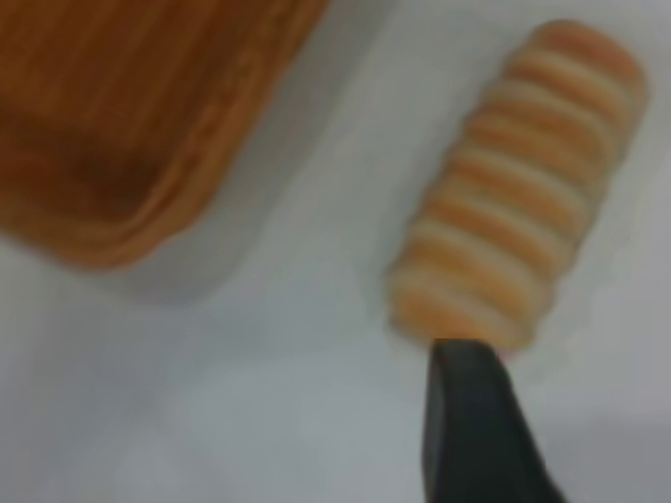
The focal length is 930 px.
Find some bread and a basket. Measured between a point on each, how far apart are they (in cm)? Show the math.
Bread: at (505, 217), depth ≈ 35.4 cm
Basket: at (41, 8), depth ≈ 46.3 cm
Offset across the image ≈ 22.3 cm
Depth offset = 46.3 - 35.4 = 10.9 cm
Distance = √(offset across the image² + depth offset²) = √(22.3² + 10.9²) = 24.8 cm
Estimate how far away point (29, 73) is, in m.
0.453
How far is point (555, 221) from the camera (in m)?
0.354
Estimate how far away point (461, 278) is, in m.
0.352
